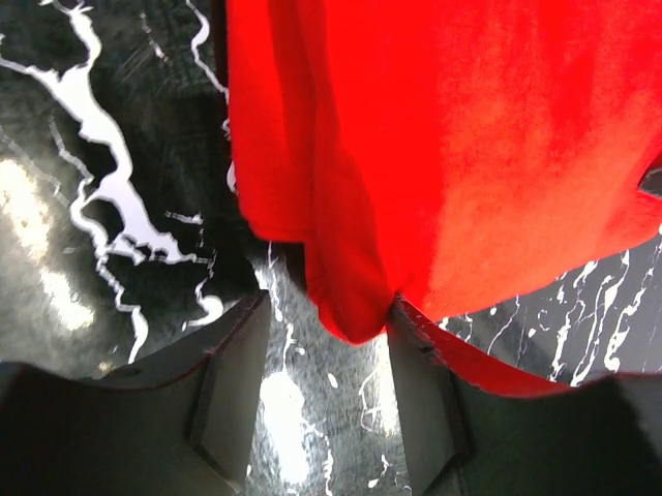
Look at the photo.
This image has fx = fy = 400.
**So how far away from us is the red t-shirt near column 455, row 155 in this picture?
A. 47 millimeters
B. 85 millimeters
C. 154 millimeters
D. 26 millimeters**
C

**So which is further, pixel column 162, row 429 or pixel column 391, row 147?
A. pixel column 391, row 147
B. pixel column 162, row 429**
A

**How far is pixel column 327, row 181 from where the picture was taken?
A. 354 millimeters
B. 218 millimeters
C. 134 millimeters**
C

**Find which of pixel column 186, row 151 and pixel column 589, row 152 lies farther from the camera.
A. pixel column 186, row 151
B. pixel column 589, row 152**
B

**How far from the camera would you say pixel column 254, row 184 is?
A. 131 millimeters
B. 217 millimeters
C. 79 millimeters**
A

